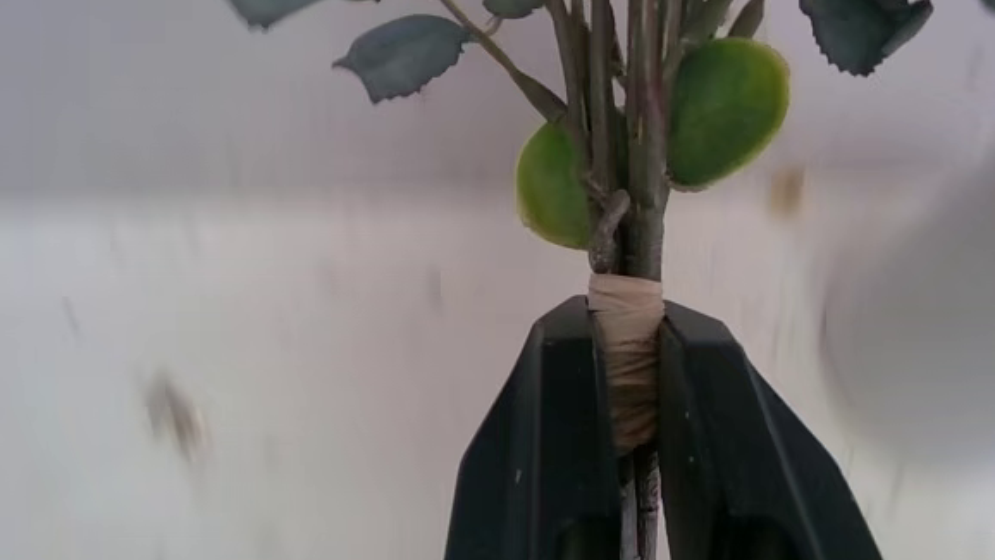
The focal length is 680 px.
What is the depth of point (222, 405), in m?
0.17
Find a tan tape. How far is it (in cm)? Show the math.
Location: (629, 357)
Endpoints: (625, 276), (625, 454)
Size in the image = 454 − 276 = 178 px
Physical size ≈ 2.4 cm
Distance = focal length × physical size ÷ size in the image = 680 × 2.4 ÷ 178 = 9.2 cm
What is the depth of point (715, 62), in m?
0.10
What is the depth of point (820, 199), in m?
0.22
